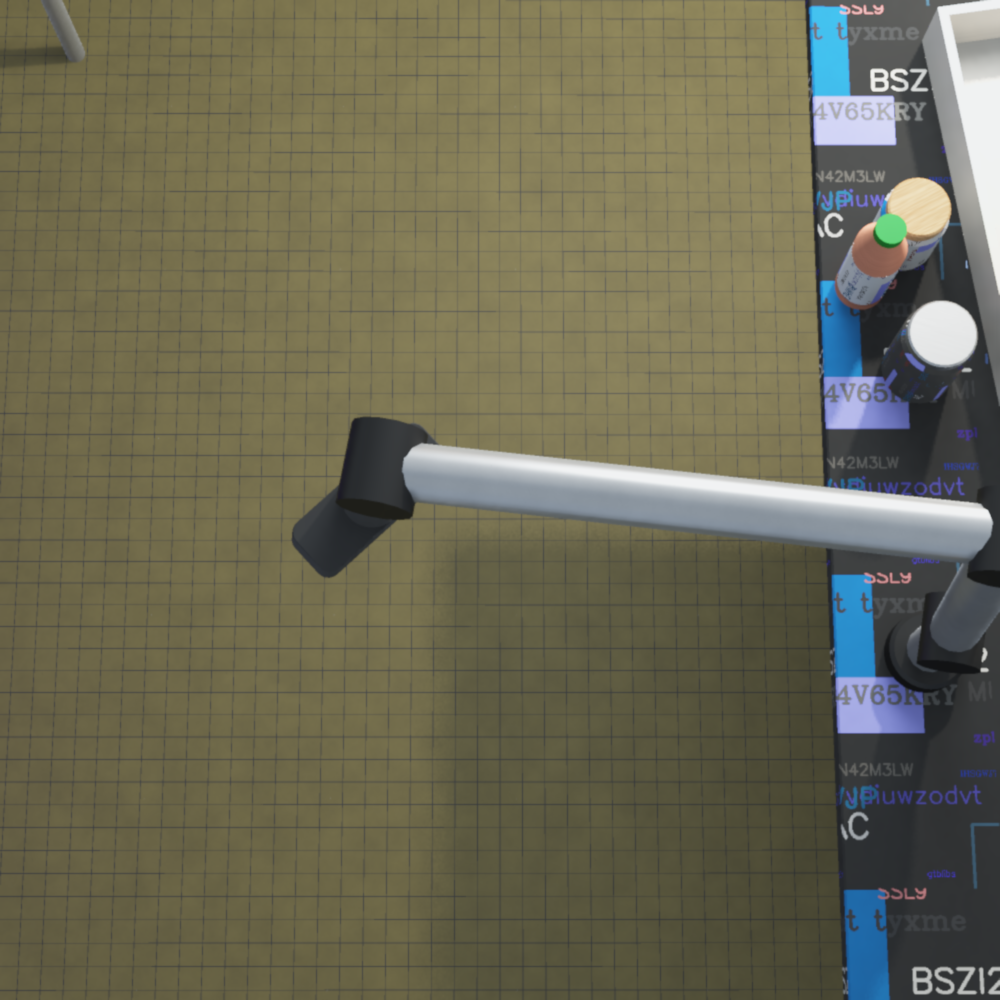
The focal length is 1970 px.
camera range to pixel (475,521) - 2.85m.
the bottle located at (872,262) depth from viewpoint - 1.90m.
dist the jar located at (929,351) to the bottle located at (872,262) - 0.10m.
